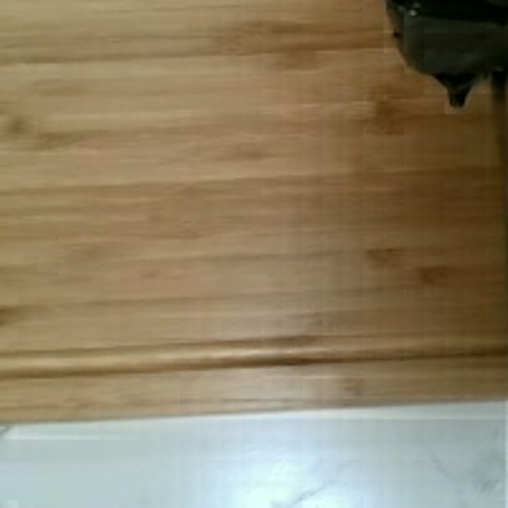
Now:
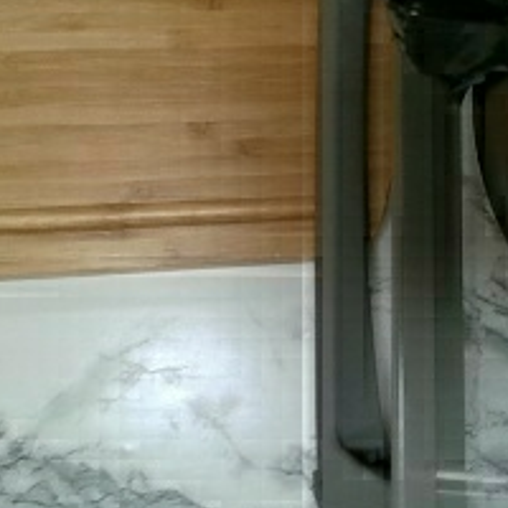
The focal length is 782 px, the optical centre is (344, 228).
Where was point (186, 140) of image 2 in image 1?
[368, 269]
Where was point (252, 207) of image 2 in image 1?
[439, 341]
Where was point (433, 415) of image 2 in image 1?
out of view
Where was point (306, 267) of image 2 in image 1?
[497, 408]
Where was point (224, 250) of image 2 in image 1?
[409, 388]
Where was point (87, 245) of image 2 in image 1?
[264, 381]
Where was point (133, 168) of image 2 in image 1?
[312, 299]
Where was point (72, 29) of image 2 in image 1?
[252, 157]
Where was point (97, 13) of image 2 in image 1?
[277, 141]
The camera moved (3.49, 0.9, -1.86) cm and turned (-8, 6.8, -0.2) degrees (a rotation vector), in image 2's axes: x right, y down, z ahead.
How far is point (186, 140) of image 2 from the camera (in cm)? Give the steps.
Same point in image 1: (368, 269)
Lens distortion: small
Corrected for the turn = (368, 269) rotated by (8, -6.8, 0.2) degrees = (275, 159)
Shift in x = 275 - 186 = 89 px
Pixels from centre = 275 - 344 = -69 px
Depth = (focal length × move right - pixels from centre × move ahead) / shift = (782 × 3.49 - (-69) × (-1.86)) / 89 = (2729.18 - 128.34) / 89 = 2600.84 / 89 = 29.2 cm
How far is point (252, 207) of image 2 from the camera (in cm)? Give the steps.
Same point in image 1: (439, 341)
Lens distortion: small
Corrected for the turn = (439, 341) rotated by (8, -6.8, 0.2) degrees = (345, 231)
Shift in x = 345 - 252 = 93 px
Pixels from centre = 345 - 344 = 1 px
Depth = (focal length × move right - pixels from centre × move ahead) / shift = (782 × 3.49 - 1 × (-1.86)) / 93 = (2729.18 - (-1.86)) / 93 = 2731.04 / 93 = 29.4 cm
